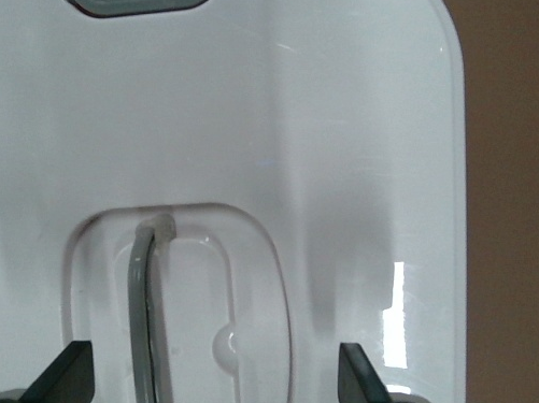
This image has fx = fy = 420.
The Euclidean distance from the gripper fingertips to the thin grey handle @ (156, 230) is 6 centimeters.
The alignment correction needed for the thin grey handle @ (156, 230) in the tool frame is 3 centimeters left and 5 centimeters up.
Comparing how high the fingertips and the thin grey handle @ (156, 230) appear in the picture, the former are lower.
